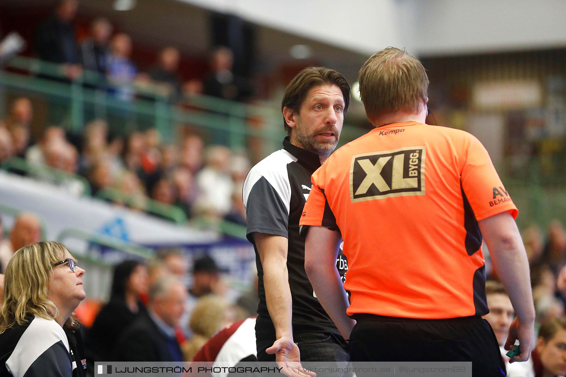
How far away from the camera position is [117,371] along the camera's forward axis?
777 centimetres

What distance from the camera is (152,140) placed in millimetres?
20094

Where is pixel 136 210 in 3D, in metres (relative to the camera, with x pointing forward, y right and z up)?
(17.91, -2.00, -0.31)

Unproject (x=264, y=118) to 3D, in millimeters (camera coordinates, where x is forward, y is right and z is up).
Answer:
(23625, -326, 1267)

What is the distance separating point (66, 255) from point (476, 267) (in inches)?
100

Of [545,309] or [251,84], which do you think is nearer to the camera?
[545,309]

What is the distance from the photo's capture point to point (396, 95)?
462cm

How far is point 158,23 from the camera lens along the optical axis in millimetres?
29453

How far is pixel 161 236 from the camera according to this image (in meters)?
18.0

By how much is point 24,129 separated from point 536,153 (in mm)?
19995

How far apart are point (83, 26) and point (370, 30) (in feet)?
25.5

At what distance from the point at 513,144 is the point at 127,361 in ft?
85.9

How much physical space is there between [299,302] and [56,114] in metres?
12.7

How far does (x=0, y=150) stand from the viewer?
1590 cm

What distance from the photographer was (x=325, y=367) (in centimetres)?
535

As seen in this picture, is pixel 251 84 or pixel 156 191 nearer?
pixel 156 191

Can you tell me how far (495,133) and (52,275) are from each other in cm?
2972

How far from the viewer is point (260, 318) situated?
5715 millimetres

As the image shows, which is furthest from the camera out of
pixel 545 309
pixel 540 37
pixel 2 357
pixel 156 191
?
pixel 540 37

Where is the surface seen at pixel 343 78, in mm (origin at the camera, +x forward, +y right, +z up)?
(5977, 276, 501)

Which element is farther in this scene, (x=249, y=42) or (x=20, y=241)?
(x=249, y=42)

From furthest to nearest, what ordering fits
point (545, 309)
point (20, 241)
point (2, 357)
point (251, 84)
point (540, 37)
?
point (540, 37)
point (251, 84)
point (545, 309)
point (20, 241)
point (2, 357)

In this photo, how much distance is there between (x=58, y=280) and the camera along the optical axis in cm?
611
